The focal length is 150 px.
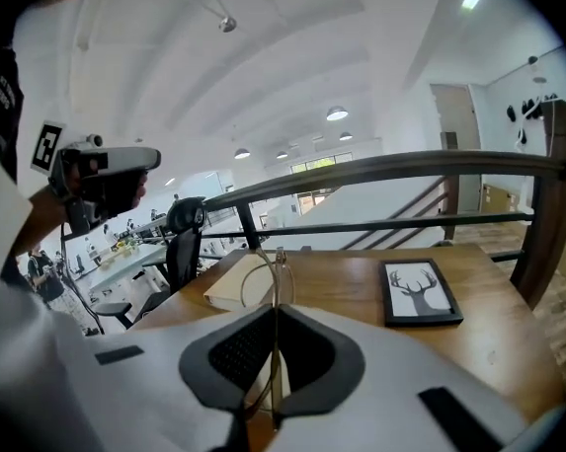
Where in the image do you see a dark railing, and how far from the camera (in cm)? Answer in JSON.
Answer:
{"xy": [387, 169], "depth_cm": 38.9}

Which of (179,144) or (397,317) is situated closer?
(397,317)

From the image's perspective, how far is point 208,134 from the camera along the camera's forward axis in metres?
4.345

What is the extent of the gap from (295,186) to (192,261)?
0.780m

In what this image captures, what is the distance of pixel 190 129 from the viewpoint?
3739 millimetres

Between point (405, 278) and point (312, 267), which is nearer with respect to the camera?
point (405, 278)

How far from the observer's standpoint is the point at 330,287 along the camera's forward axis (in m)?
0.344

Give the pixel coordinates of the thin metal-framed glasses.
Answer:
(277, 266)

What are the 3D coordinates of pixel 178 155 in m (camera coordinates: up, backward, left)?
(2.457, -4.239, 3.593)

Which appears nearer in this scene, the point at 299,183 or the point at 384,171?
the point at 384,171

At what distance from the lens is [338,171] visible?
46.4cm

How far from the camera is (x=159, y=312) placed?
360mm

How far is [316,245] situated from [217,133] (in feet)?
16.249

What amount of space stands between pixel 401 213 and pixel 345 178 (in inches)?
63.72

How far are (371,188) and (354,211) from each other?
374 mm

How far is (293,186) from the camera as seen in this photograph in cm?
55.3

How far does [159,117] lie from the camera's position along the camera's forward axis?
2.713 m

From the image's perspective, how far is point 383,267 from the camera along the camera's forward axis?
33.6 cm

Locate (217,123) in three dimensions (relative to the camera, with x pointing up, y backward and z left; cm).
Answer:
(320.7, -391.9, 201.9)
